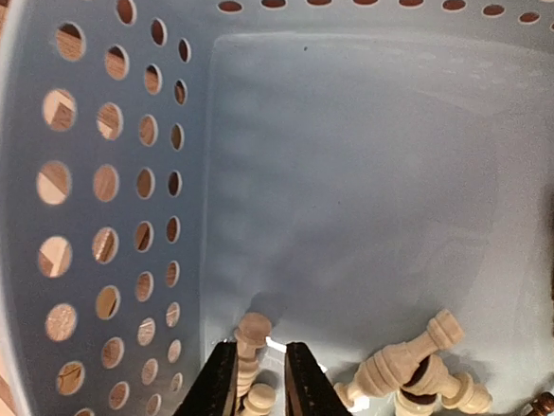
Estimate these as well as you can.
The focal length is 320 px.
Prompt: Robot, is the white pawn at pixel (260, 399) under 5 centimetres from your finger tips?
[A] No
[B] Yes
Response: [B] Yes

